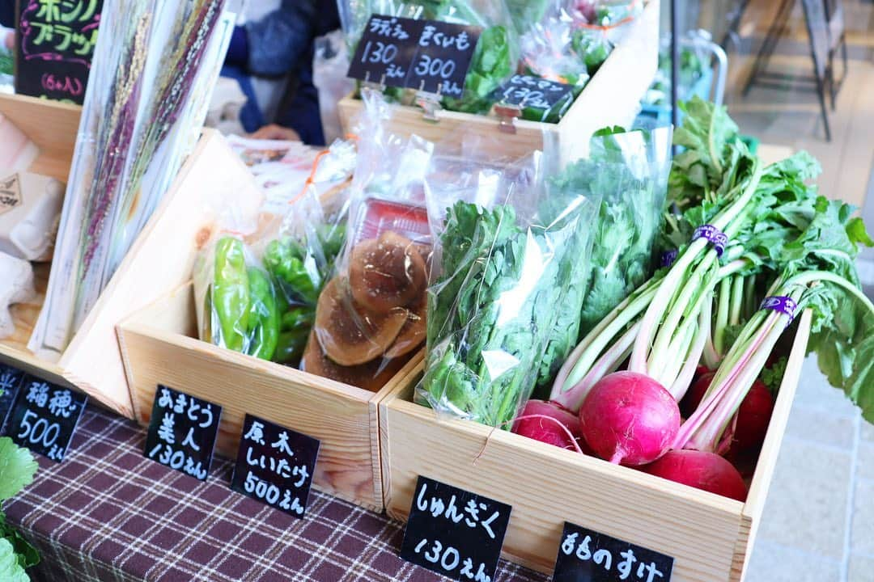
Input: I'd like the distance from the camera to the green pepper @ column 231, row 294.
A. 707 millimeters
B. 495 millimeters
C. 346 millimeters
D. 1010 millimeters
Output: D.
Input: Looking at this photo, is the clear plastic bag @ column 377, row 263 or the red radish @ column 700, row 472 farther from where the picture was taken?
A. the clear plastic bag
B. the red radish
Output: A.
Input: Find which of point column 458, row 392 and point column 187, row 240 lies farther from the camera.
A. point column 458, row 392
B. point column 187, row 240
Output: B.
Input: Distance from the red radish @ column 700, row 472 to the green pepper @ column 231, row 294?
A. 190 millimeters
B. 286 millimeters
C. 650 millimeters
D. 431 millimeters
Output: D.
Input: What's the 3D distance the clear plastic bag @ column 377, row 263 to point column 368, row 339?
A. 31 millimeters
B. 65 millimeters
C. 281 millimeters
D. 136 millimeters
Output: B.
